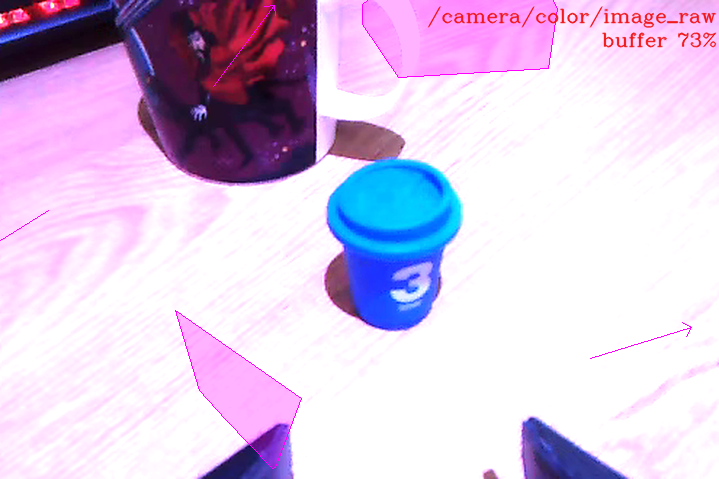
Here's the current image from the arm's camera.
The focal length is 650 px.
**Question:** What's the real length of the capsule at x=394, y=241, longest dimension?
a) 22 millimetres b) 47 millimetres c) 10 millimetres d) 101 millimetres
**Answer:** b)

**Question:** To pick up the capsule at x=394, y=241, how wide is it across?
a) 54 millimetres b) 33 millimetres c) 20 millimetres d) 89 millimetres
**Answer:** b)

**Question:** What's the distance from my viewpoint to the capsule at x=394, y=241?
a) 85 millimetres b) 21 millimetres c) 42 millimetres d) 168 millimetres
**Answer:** d)

